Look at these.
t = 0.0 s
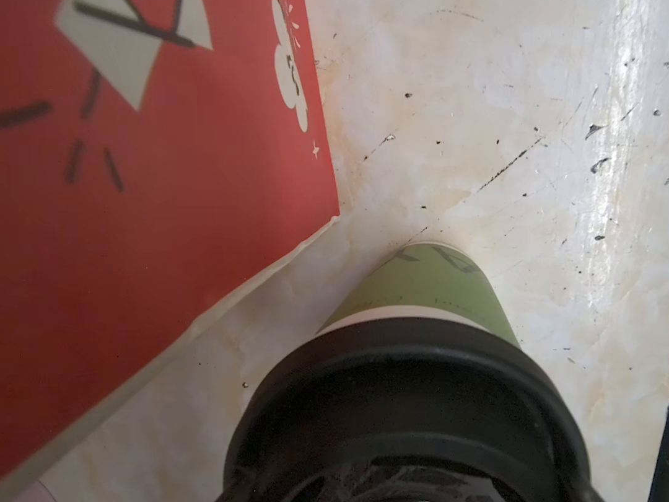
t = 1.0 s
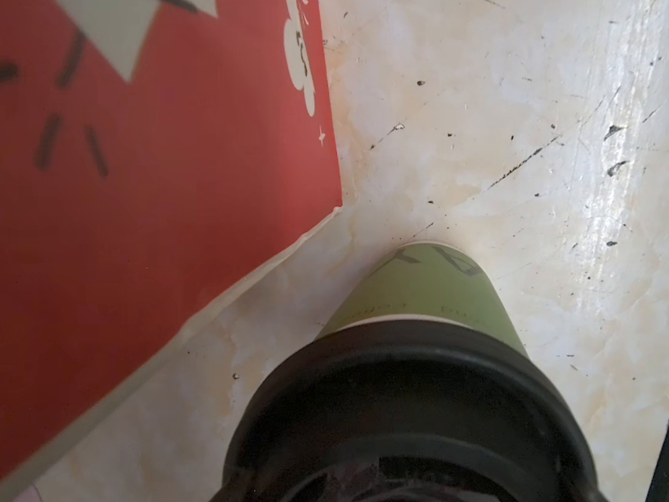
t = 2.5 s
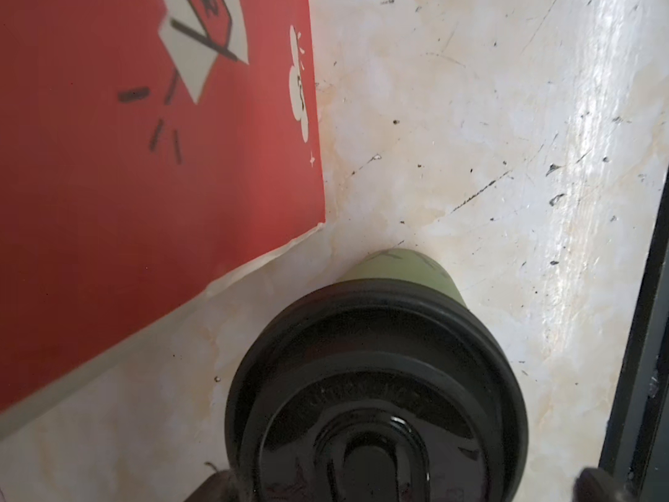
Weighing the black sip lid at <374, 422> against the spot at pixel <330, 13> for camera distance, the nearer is the black sip lid at <374, 422>.
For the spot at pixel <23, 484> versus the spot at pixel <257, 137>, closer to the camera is the spot at pixel <257, 137>.
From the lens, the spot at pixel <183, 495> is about 28 cm away.
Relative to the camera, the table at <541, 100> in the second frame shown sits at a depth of 16 cm.
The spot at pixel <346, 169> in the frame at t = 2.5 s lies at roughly 22 cm from the camera.
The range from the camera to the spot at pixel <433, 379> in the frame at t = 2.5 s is 10 cm.
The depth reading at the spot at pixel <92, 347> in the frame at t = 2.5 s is 7 cm.
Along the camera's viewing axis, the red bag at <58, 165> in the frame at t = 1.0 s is 5 cm out.
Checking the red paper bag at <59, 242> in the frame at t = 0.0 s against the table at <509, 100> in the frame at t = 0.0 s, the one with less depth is the red paper bag.
